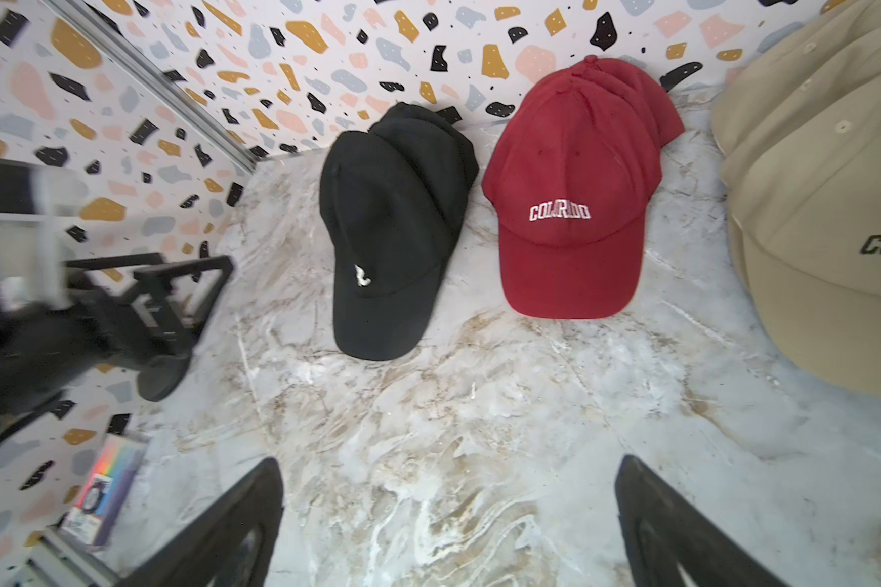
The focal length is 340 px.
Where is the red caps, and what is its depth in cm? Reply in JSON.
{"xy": [570, 190], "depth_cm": 36.9}
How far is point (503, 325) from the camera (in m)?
0.411
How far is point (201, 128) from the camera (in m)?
0.737
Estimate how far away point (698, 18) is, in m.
0.390
